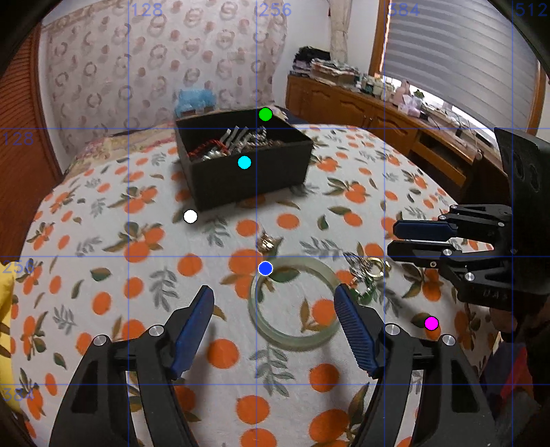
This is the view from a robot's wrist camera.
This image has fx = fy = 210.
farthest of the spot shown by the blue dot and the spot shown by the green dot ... The spot shown by the green dot.
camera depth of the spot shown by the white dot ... 194 mm.
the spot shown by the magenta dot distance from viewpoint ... 140 mm.
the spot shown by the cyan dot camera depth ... 180 mm.
